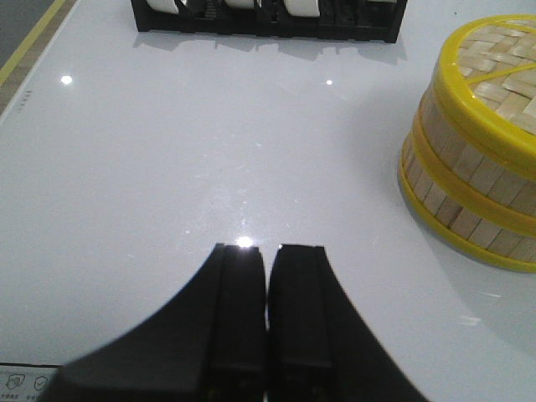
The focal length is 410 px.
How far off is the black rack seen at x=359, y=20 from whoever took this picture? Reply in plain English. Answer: Around 62.9 centimeters.
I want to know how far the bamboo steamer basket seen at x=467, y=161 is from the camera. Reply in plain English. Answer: Roughly 34.5 centimeters.
